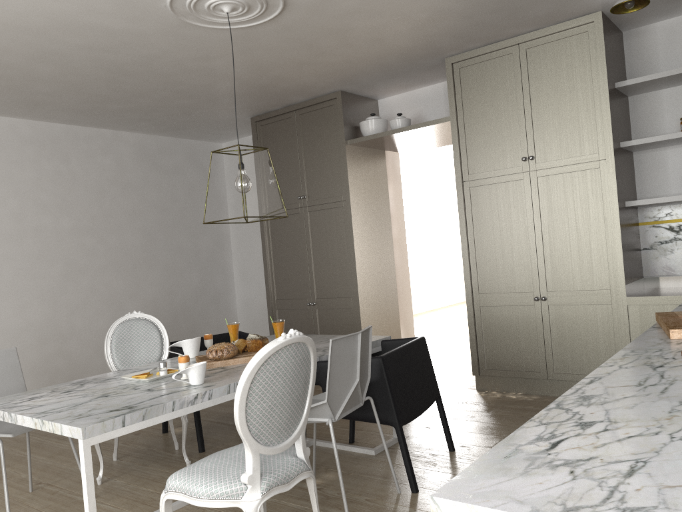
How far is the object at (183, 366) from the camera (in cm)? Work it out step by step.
Edges: (183, 355), (183, 379)
Real size ~ 10.5 cm
Size in the image = 379 - 355 = 24 px
Focal length ~ 590 px
Distance from the camera = focal length * real size / size in the image = 590 * 10.5 / 24 = 258.1 cm
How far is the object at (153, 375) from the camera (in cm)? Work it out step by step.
Edges: (123, 378), (177, 369)
Real size ~ 24.7 cm
Size in the image = sqrt((177 - 123)**2 + (378 - 369)**2) = 55 px
Distance from the camera = focal length * real size / size in the image = 590 * 24.7 / 55 = 265.0 cm
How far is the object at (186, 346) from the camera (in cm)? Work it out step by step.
Edges: (168, 349), (200, 342)
Real size ~ 17.1 cm
Size in the image = sqrt((200 - 168)**2 + (349 - 342)**2) = 33 px
Distance from the camera = focal length * real size / size in the image = 590 * 17.1 / 33 = 305.7 cm
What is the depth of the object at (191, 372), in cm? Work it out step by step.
Edges: (171, 377), (205, 371)
Real size ~ 13.9 cm
Size in the image = sqrt((205 - 171)**2 + (377 - 371)**2) = 35 px
Distance from the camera = focal length * real size / size in the image = 590 * 13.9 / 35 = 234.3 cm
